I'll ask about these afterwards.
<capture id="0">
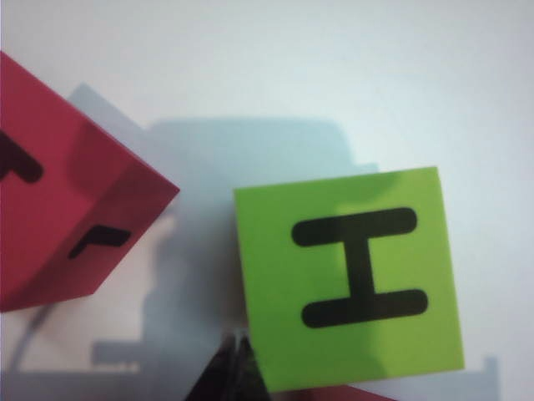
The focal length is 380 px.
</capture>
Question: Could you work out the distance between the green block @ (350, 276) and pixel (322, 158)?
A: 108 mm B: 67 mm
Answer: B

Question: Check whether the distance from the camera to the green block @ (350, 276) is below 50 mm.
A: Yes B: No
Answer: B

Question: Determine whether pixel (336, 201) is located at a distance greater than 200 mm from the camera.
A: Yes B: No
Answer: B

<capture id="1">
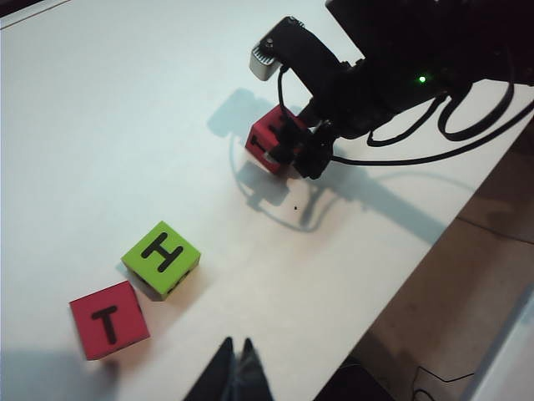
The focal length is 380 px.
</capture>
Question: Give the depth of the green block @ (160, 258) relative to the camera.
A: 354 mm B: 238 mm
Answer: A

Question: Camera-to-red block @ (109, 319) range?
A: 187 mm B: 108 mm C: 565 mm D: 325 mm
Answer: D

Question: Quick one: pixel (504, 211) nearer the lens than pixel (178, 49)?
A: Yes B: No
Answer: B

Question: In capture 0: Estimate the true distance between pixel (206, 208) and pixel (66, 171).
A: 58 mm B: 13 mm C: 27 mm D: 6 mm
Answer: A

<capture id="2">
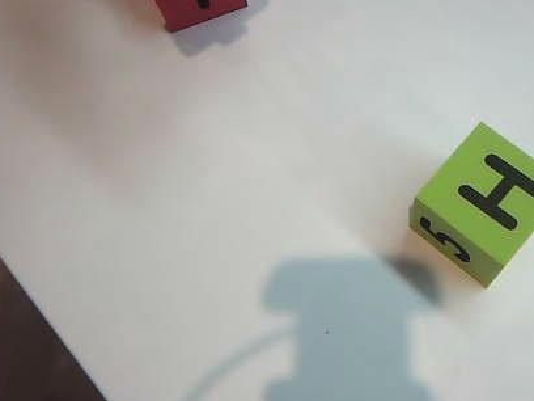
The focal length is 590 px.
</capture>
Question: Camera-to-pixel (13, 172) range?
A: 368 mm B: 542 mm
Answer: A

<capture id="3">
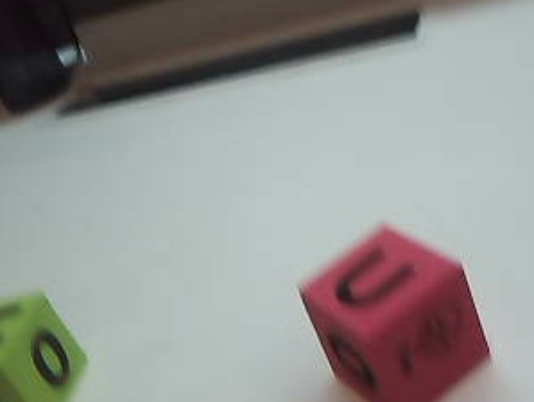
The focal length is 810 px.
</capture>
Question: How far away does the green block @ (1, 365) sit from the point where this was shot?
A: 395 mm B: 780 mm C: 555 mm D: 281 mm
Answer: A

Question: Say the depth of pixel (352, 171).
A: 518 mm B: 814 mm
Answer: A

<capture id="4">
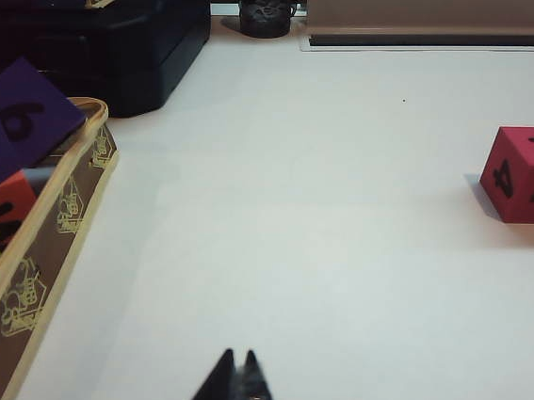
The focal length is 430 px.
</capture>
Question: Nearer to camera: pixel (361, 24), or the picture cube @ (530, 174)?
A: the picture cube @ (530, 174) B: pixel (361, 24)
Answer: A

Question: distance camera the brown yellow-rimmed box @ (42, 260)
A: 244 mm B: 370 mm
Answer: A

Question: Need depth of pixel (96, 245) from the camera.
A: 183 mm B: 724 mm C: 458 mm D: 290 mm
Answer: D

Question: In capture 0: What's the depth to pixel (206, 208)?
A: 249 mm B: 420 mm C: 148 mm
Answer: C

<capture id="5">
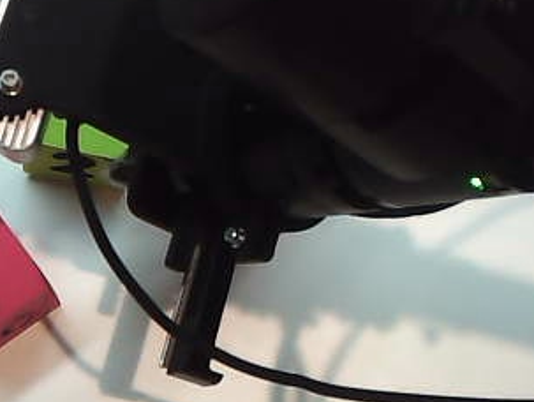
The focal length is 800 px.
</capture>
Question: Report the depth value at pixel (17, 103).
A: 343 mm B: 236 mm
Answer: B

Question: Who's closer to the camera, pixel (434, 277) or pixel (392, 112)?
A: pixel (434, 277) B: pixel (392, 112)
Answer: B

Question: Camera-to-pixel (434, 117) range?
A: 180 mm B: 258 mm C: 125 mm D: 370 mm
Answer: A

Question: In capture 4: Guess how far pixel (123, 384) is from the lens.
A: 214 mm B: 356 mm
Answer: A

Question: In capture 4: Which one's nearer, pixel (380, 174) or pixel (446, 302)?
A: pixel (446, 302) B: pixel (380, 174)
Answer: A

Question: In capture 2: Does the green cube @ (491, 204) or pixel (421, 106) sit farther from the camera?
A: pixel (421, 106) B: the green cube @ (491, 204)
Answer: A

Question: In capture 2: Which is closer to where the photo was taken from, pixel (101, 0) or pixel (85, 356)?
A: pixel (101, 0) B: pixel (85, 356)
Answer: B

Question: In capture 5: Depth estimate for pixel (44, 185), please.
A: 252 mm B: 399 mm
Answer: B

